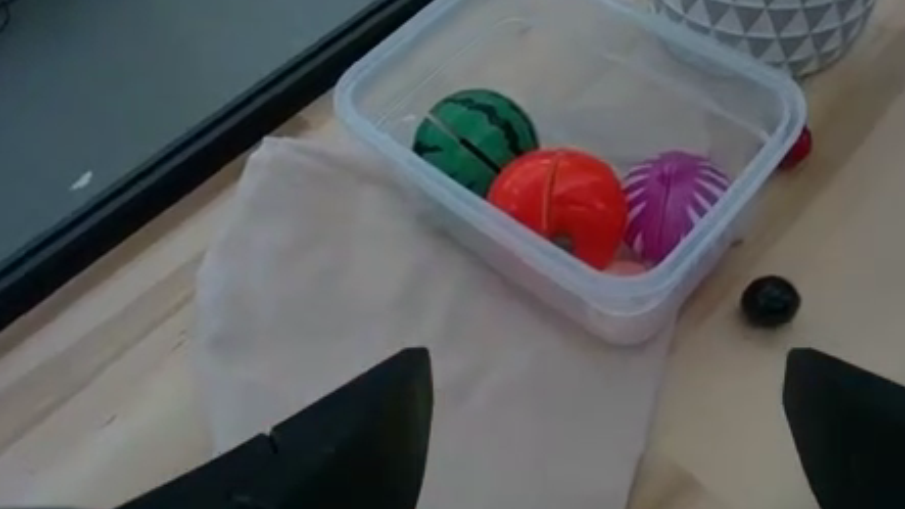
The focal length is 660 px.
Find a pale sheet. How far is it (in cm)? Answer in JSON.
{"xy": [487, 389], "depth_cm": 29.4}
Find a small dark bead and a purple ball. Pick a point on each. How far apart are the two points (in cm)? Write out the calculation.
Small dark bead: pixel (773, 299), depth ≈ 29.1 cm
Purple ball: pixel (673, 201), depth ≈ 28.5 cm
Gap across the image ≈ 6.2 cm
Depth gap = 29.1 − 28.5 = 0.6 cm
Distance = √(gap across the image² + depth gap²) = √(6.2² + 0.6²) = 6.2 cm
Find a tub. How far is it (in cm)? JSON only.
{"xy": [579, 131], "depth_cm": 37.1}
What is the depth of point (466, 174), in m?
0.30
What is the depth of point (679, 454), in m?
0.28
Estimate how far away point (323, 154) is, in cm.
34.9
